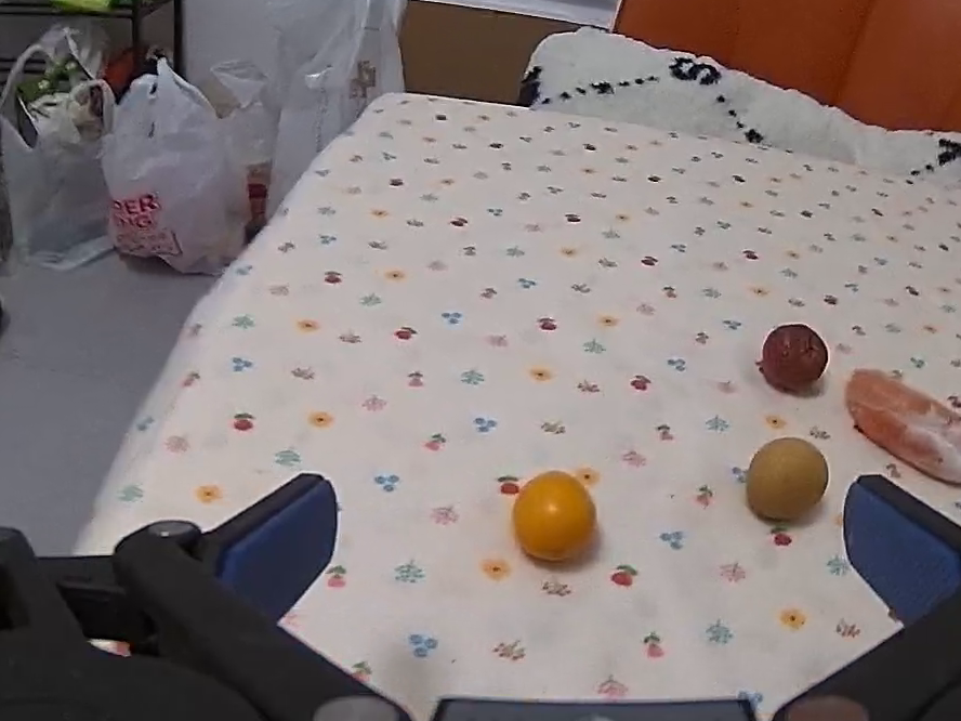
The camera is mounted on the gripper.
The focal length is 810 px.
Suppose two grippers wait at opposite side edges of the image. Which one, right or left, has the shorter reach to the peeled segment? Right.
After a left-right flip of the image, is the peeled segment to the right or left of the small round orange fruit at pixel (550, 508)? Left.
